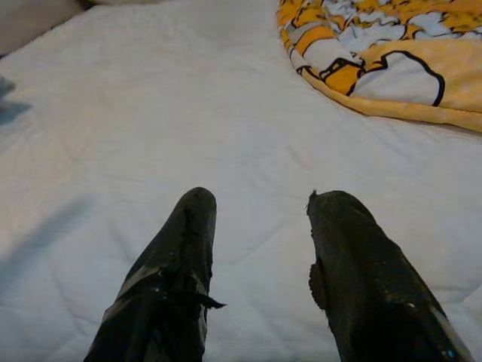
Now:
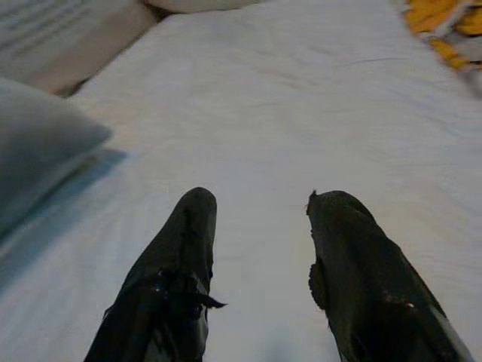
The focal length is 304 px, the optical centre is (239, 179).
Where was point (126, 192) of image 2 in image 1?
[22, 128]
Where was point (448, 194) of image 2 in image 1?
[239, 117]
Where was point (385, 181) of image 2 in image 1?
[206, 113]
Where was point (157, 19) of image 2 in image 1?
[82, 8]
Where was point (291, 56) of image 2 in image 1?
[182, 40]
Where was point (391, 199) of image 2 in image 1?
[204, 122]
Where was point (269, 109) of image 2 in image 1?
[150, 75]
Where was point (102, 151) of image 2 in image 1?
[7, 103]
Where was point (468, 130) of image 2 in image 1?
[271, 84]
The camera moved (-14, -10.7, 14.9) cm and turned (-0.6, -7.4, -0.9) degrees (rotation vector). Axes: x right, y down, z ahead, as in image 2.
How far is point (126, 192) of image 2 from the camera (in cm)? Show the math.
Match in image 1: (22, 128)
Lens distortion: small
Without the rotation = (22, 128) rotated by (0.6, 7.4, 0.9) degrees = (77, 126)
Disparity in y = 126 − 192 = -66 px
Pixels from centre = 126 − 179 = -53 px
Depth = (focal length × move down − pixels from centre × move ahead) / disparity = (304 × (-10.7) − (-53) × 14.9) / (-66) = (-3252.8 − (-789.7)) / (-66) = -2463.1 / (-66) = 37.3 cm
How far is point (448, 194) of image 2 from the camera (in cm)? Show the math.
Match in image 1: (239, 117)
Lens distortion: small
Without the rotation = (239, 117) rotated by (0.6, 7.4, 0.9) degrees = (280, 113)
Disparity in x = 280 − 448 = -168 px
Pixels from centre = 280 − 239 = 41 px
Depth = (focal length × move right − pixels from centre × move ahead) / disparity = (304 × (-14) − 41 × 14.9) / (-168) = (-4256 − 610.9) / (-168) = -4866.9 / (-168) = 29.0 cm
